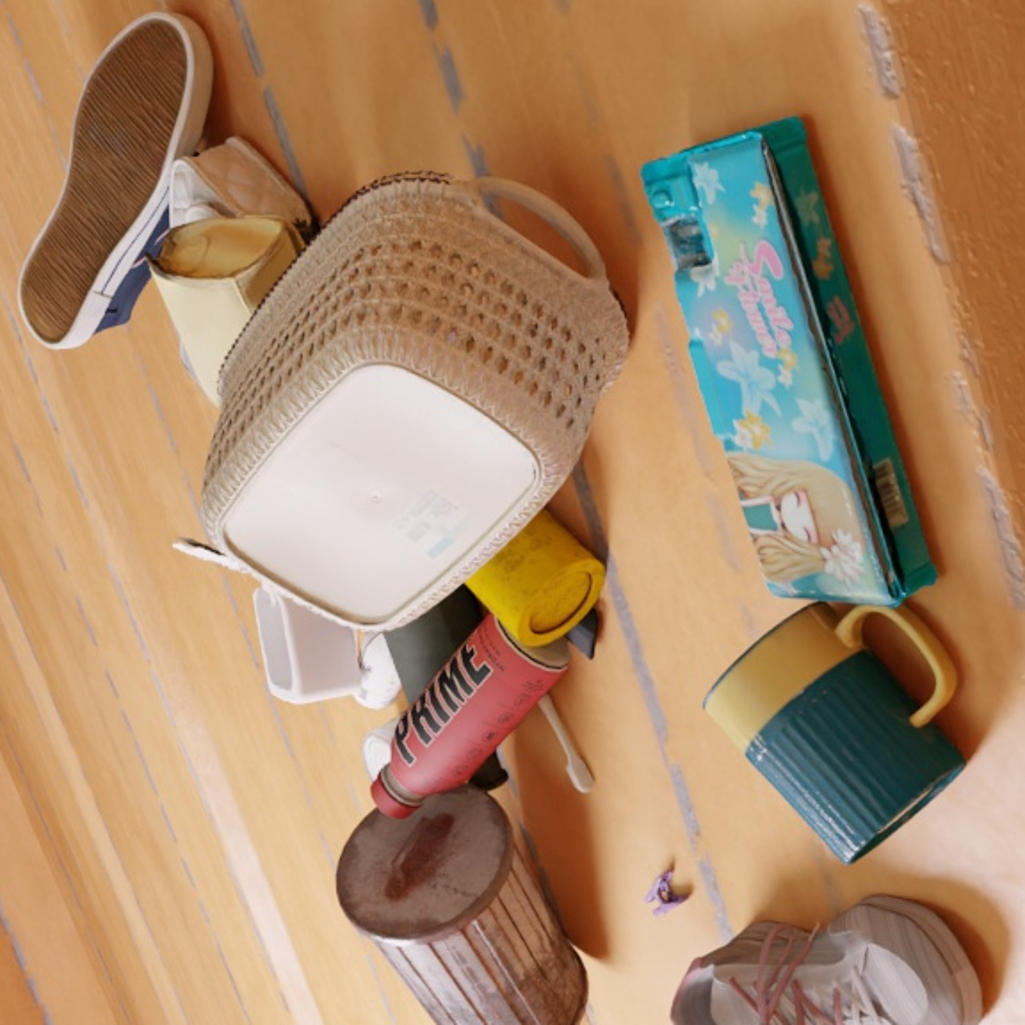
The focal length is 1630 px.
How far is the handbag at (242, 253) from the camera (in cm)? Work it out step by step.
Edges: (292, 184), (186, 366)
Physical size parallel to the image plane ~ 15.4 cm
Size in pixels = sqrt((292 - 186)**2 + (366 - 184)**2) = 211 px
Depth = focal length * physical size / size in pixels = 1630 * 15.4 / 211 = 119.0 cm
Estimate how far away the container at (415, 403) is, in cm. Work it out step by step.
Edges: (542, 194), (278, 591)
Physical size parallel to the image plane ~ 26.0 cm
Size in pixels = sqrt((542 - 278)**2 + (591 - 194)**2) = 477 px
Depth = focal length * physical size / size in pixels = 1630 * 26.0 / 477 = 88.8 cm
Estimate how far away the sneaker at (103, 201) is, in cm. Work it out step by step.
Edges: (175, 12), (62, 350)
Physical size parallel to the image plane ~ 27.4 cm
Size in pixels = sqrt((175 - 62)**2 + (350 - 12)**2) = 356 px
Depth = focal length * physical size / size in pixels = 1630 * 27.4 / 356 = 125.5 cm
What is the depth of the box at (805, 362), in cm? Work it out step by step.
Edges: (716, 139), (855, 603)
Physical size parallel to the image plane ~ 22.7 cm
Size in pixels = sqrt((855 - 716)**2 + (603 - 139)**2) = 484 px
Depth = focal length * physical size / size in pixels = 1630 * 22.7 / 484 = 76.4 cm
